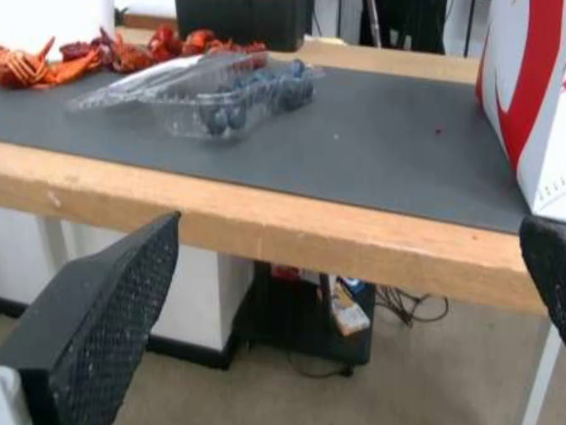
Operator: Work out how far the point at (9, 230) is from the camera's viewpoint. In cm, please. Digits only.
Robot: 137.7
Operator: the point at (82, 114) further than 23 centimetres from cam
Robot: Yes
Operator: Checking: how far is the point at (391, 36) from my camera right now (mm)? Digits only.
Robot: 2603
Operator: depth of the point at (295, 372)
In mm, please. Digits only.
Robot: 1272
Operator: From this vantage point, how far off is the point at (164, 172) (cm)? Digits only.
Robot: 32.7
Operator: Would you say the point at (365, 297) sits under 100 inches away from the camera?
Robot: Yes
